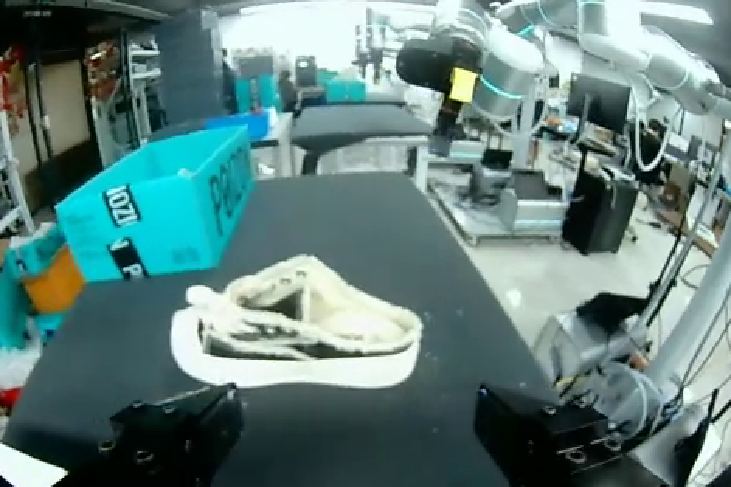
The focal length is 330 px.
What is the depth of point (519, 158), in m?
1.957
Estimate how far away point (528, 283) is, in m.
1.613
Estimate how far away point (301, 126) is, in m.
1.528
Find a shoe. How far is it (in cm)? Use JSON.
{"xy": [287, 324], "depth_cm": 26.2}
